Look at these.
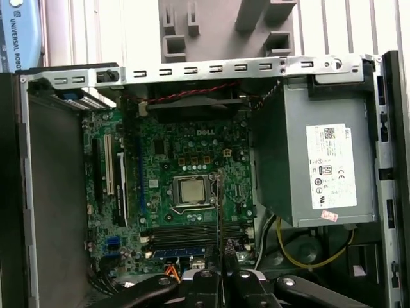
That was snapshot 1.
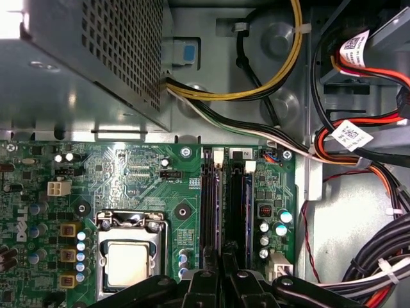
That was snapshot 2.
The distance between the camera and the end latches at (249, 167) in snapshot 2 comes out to 16.5 cm.
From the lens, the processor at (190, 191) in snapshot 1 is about 36.9 cm away.
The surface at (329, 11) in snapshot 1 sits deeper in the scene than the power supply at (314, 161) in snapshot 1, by 16.0 cm.
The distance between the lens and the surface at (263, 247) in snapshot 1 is 37.5 cm.
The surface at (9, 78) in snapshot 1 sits 21.7 cm from the camera.
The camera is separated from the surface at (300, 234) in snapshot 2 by 18.8 cm.
